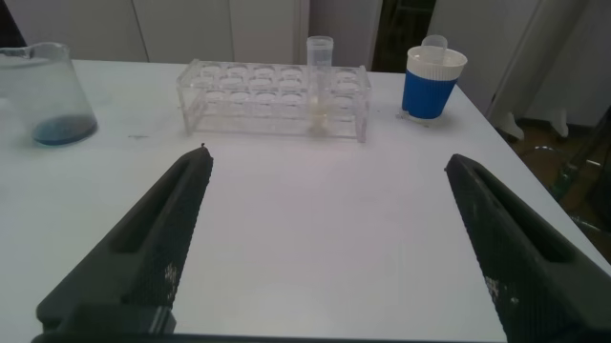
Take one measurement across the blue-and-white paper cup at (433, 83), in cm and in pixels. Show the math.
True size ≈ 6.6 cm
Edge pixels: (404, 80), (454, 86)
Size in the image = sqrt((454 - 404)^2 + (86 - 80)^2) = 50 px
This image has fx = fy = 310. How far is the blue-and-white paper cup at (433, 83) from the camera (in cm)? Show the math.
Distance from the camera = focal length * true size / size in the image = 310 * 6.6 / 50 = 40.9 cm
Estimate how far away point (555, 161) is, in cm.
158.1
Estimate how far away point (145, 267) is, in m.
0.074
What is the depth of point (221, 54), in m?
1.371
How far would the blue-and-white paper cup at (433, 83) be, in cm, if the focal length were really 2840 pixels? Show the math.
Distance from the camera = focal length * true size / size in the image = 2840 * 6.6 / 50 = 374.9 cm
